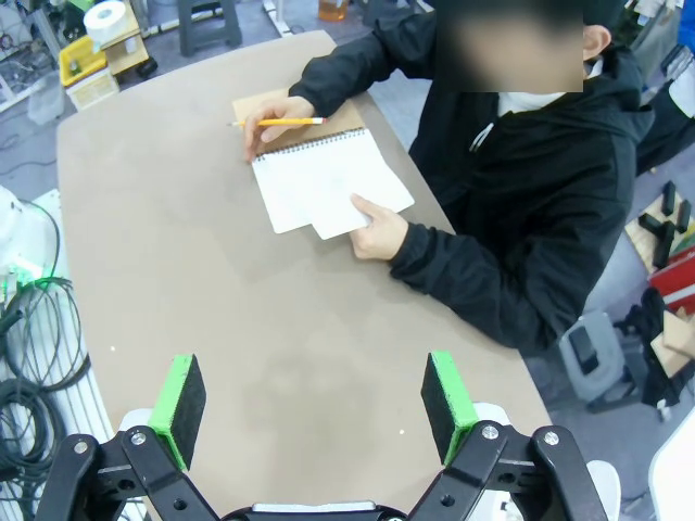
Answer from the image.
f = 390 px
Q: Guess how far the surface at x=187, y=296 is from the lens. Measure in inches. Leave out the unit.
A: 20.9
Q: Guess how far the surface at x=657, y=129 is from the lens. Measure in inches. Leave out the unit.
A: 47.7
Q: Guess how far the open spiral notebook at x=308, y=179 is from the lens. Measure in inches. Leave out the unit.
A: 24.0
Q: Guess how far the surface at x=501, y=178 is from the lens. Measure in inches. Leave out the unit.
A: 22.2
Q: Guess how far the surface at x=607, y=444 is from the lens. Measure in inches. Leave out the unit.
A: 55.5
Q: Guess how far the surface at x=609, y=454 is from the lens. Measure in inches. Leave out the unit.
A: 54.9
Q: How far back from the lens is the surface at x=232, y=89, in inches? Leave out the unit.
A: 25.9
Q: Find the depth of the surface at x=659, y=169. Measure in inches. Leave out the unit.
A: 78.3
